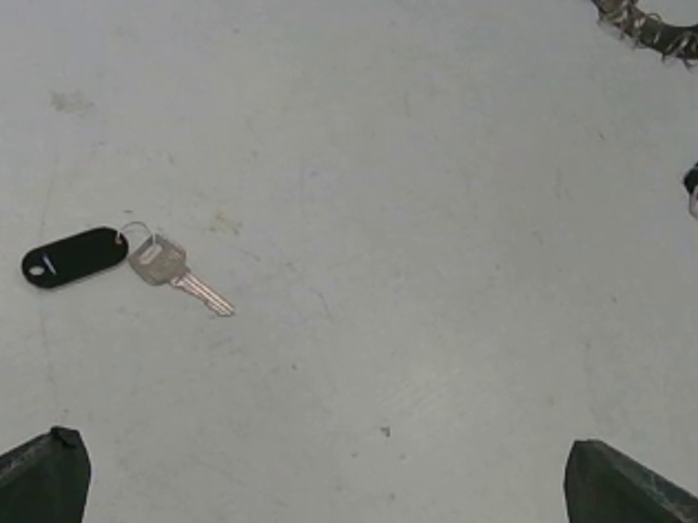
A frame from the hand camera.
So how much further back is point [459, 16] than point [147, 437], then, in centimeters?
19.6 cm.
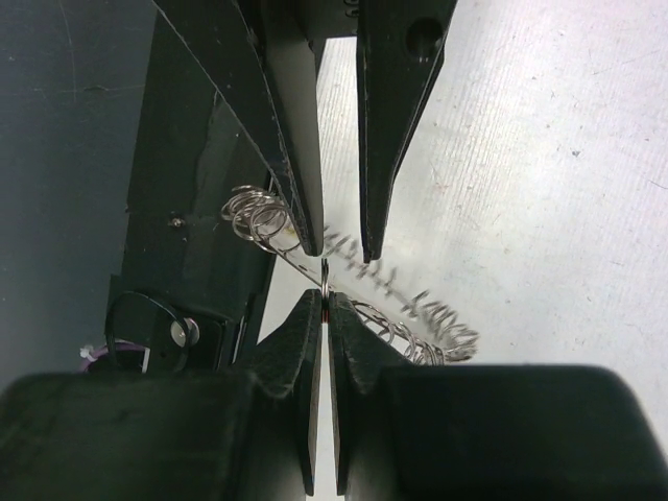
So how much further back is point [52, 234] than point [314, 92], then, in centimeters?
27.4 cm.
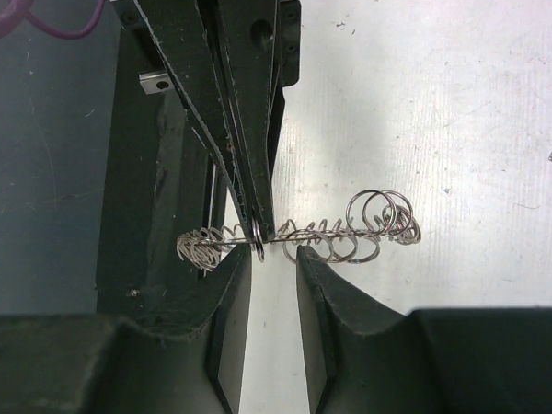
So how much further back is point [58, 254] than point [421, 22], then, in centimeters?
9.6 cm.
